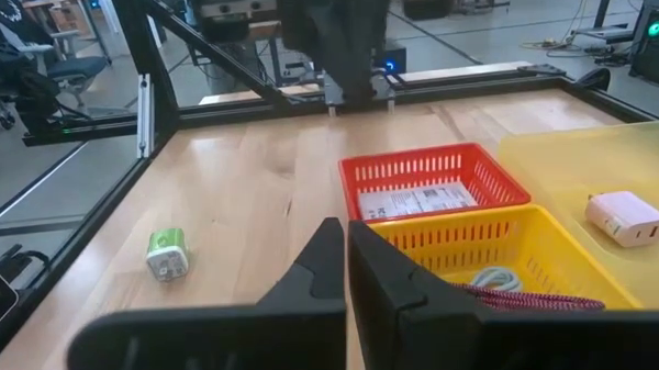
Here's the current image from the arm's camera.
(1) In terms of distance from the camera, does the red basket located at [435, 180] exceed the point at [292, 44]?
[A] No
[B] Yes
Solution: B
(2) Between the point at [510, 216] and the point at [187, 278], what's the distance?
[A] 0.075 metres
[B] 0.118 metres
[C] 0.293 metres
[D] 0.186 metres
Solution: C
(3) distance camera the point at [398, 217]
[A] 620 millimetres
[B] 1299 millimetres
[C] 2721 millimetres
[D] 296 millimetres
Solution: D
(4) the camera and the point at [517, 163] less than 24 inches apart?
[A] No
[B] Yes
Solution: B
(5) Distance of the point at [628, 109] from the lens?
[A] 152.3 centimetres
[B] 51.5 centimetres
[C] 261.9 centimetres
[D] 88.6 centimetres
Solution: B
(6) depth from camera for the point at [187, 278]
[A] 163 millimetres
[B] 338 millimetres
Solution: B
